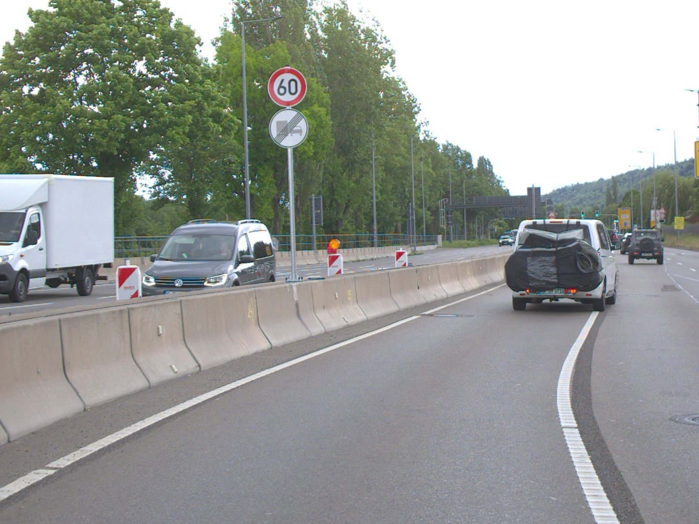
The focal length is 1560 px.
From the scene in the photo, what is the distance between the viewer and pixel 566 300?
30474 mm

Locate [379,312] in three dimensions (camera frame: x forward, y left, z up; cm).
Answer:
(2767, -52, -89)

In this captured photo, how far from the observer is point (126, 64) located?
62413 mm

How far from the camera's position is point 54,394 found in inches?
488

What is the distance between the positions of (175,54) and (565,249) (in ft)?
120

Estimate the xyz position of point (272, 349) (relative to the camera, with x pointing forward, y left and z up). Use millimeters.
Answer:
(19930, 976, -1109)

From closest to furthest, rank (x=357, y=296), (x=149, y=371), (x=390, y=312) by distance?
1. (x=149, y=371)
2. (x=357, y=296)
3. (x=390, y=312)

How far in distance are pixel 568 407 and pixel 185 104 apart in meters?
53.4

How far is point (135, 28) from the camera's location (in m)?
63.7

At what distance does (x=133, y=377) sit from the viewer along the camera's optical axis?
14.5 m

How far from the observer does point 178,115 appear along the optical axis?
61.4 metres

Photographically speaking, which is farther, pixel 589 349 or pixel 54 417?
pixel 589 349

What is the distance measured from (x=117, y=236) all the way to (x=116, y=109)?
20116 mm

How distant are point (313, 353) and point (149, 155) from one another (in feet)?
156

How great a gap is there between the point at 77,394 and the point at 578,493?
16.4ft

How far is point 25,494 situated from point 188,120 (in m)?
53.3

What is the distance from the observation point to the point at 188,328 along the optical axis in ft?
55.3

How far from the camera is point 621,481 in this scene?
9.97m

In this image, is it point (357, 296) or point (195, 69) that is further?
point (195, 69)

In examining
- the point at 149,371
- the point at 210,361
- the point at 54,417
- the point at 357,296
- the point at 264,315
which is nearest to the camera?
the point at 54,417

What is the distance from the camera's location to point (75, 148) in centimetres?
6136

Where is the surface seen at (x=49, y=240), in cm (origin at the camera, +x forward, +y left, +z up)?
(3705, 709, 50)

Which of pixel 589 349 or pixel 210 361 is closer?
pixel 210 361
